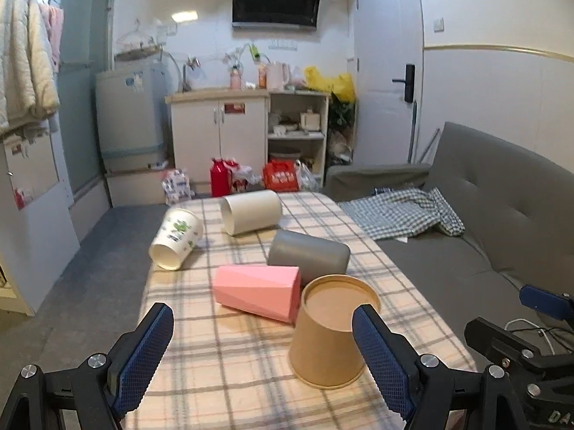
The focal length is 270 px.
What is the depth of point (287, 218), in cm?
55.2
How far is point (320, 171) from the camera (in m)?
2.186
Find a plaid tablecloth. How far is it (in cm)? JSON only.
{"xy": [238, 406], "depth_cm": 21.4}
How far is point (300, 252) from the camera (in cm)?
33.8
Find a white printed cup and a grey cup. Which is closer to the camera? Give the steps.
White printed cup: at (175, 239), depth: about 38.0 cm
Grey cup: at (309, 254), depth: about 33.4 cm
Comparison: 33.4 < 38.0
Answer: grey cup
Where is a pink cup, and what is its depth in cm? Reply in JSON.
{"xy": [259, 292], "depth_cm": 29.1}
